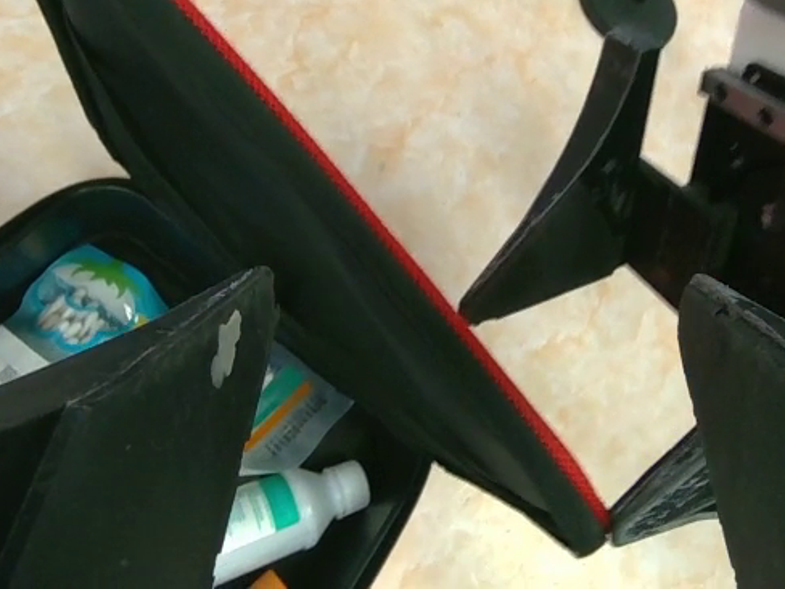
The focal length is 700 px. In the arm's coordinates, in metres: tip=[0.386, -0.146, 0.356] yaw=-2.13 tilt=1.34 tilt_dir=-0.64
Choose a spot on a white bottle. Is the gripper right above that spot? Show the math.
White bottle: at (285, 507)
Going straight down, the gripper lands at: (413, 342)
Error right in the image ≈ 0.001 m
Error up in the image ≈ -0.031 m
Image right, in the arm's axes = (cos(yaw), sin(yaw)) = (cos(-2.13), sin(-2.13)) = (-0.531, -0.848)
Image up, in the arm's axes = (-sin(yaw), cos(yaw)) = (0.848, -0.531)
Move = error right · image right + error up · image up = 0.001 · (-0.531, -0.848) + (-0.031) · (0.848, -0.531) = (-0.027, 0.016) m
Target = tip + move = (0.386, -0.146) + (-0.027, 0.016) = (0.359, -0.130) m
Length of the move = √((-0.027)² + 0.016²) = 0.031 m
Lined up (within 0.02 m)? 0.031 ≥ 0.02, so no
